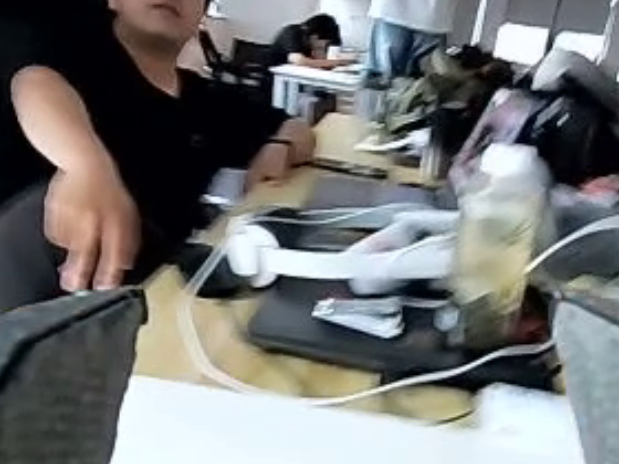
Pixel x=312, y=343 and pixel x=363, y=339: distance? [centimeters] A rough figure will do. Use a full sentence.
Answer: A string stretched from pixel x=312, y=343 to pixel x=363, y=339 would measure 5 cm.
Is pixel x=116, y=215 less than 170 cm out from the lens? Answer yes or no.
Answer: Yes
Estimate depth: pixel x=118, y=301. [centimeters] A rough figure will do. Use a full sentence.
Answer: Relative to the camera, pixel x=118, y=301 sits at a depth of 9 cm.
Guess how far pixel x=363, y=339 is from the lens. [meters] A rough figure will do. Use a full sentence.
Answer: Along the camera's viewing axis, pixel x=363, y=339 is 0.64 m out.
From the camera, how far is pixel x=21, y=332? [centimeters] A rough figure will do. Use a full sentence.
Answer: Pixel x=21, y=332 appears at a camera distance of 7 cm.
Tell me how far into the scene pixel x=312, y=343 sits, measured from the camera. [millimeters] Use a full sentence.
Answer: The distance from the camera to pixel x=312, y=343 is 635 mm.
